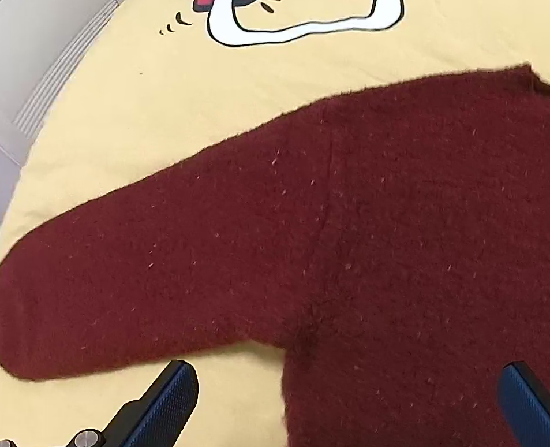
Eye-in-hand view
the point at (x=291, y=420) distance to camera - 176 millimetres
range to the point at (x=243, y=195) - 247 millimetres
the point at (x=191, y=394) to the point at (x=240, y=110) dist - 255 millimetres
